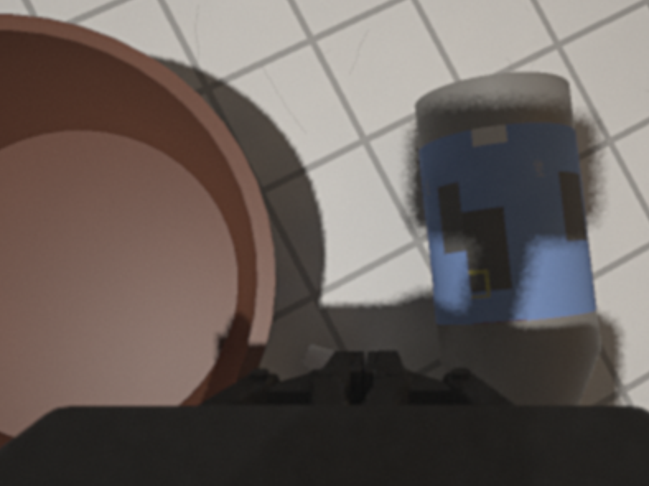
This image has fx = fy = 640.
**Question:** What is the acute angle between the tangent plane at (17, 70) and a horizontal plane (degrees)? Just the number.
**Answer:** 80

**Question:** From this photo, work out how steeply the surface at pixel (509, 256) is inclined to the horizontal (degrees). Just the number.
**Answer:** 16

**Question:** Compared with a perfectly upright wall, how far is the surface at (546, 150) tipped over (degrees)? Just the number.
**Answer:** 73

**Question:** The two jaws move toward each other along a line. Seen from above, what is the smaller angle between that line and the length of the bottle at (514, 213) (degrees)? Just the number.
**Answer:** 85

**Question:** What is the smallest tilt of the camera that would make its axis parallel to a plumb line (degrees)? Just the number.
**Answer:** 5

